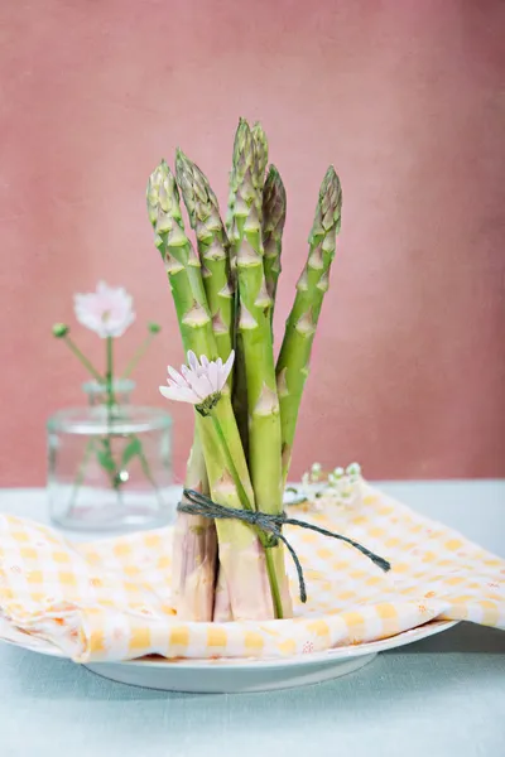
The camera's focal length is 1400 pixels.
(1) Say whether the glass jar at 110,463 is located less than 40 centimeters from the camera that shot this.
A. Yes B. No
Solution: B
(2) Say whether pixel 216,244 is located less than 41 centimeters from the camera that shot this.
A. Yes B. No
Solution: B
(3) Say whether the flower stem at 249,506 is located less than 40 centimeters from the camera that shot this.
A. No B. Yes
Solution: A
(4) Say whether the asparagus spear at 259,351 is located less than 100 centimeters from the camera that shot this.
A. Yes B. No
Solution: A
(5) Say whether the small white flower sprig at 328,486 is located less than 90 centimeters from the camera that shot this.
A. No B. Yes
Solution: B
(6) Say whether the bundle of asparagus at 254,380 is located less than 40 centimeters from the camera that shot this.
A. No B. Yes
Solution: A
